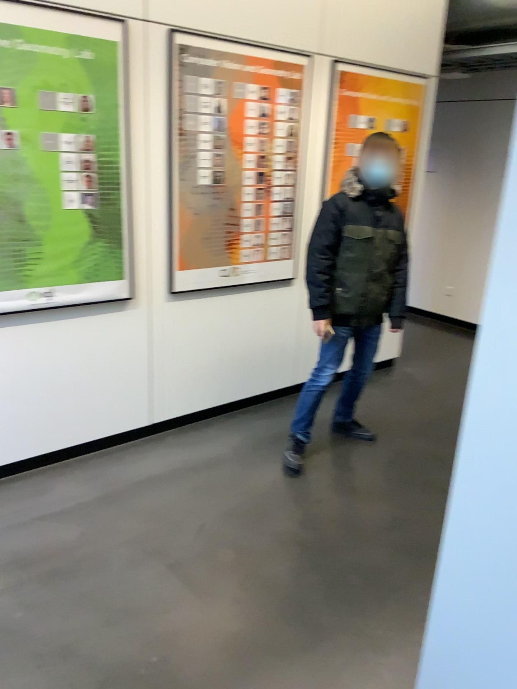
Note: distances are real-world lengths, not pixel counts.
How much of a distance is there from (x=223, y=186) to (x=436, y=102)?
5.95 ft

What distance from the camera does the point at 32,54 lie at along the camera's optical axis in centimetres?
241

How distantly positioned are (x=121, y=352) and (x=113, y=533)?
3.23 ft

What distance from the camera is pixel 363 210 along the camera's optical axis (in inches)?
114

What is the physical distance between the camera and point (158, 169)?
2908 mm

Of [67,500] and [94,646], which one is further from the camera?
[67,500]

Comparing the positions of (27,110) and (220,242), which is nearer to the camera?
(27,110)

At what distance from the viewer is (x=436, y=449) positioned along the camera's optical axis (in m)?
3.35

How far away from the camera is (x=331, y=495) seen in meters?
2.84

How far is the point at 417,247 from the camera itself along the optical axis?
4.54m

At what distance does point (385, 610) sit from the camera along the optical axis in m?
2.13

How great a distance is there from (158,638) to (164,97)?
7.82 feet

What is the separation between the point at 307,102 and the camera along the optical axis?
329cm

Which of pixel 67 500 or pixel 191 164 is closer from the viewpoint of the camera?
pixel 67 500

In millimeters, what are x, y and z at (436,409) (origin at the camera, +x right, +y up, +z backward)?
(1204, -486, -3855)

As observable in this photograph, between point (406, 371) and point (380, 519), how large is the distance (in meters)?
2.03

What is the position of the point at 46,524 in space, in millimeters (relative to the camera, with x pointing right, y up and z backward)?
(-927, -824, -2508)

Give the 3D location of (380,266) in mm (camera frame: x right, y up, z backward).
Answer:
(627, 362, -2938)

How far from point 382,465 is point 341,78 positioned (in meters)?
2.33

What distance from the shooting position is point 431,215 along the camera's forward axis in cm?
431

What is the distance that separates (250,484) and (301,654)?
1.05 metres

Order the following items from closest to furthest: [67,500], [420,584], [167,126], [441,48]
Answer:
[420,584], [67,500], [167,126], [441,48]

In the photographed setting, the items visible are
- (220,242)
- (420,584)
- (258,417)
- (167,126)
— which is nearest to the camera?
(420,584)
